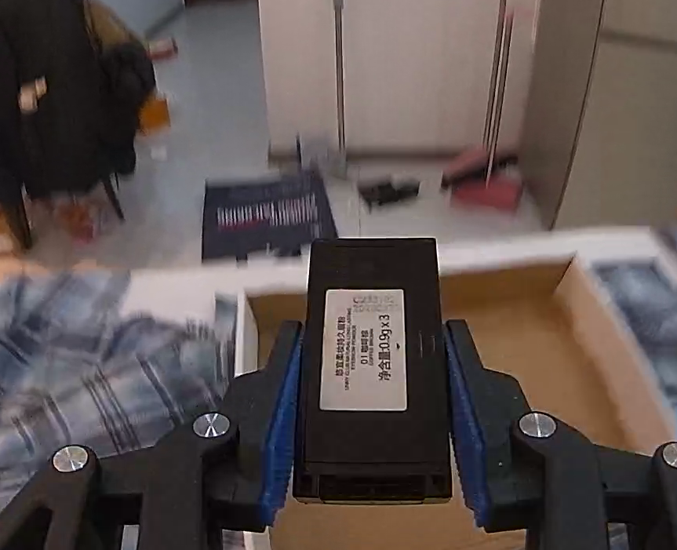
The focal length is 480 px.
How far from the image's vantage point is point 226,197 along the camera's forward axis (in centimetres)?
164.5

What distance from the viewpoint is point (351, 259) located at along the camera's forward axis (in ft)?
0.40

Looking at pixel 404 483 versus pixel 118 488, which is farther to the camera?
pixel 404 483

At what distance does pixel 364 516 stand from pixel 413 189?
1.46 meters

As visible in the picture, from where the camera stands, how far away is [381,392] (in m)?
0.10

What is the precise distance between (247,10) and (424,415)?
407.3 cm

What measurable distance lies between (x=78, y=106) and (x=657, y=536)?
1.37 meters

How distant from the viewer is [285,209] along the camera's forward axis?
1.59 m

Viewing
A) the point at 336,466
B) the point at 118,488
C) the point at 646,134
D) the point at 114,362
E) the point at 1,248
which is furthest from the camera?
the point at 1,248

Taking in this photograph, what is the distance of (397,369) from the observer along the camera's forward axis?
10.6cm

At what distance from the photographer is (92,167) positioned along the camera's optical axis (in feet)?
4.09

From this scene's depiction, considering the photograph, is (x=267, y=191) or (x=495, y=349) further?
(x=267, y=191)

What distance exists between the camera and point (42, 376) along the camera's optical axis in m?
0.29

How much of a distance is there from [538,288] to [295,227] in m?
1.25

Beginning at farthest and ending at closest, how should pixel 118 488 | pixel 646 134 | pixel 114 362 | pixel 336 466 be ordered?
pixel 646 134 → pixel 114 362 → pixel 336 466 → pixel 118 488

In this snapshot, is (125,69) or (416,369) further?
(125,69)

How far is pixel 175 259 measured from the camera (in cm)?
145.0

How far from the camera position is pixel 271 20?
139.7 centimetres

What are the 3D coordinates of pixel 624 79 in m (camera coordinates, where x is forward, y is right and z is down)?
(1.011, 0.740, -0.486)

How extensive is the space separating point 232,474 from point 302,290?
0.23 meters

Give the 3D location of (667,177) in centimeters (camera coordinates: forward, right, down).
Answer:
(121.9, 101.5, -27.1)

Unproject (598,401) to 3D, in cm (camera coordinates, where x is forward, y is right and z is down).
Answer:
(28.2, 17.0, 9.0)

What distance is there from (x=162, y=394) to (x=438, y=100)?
1525mm
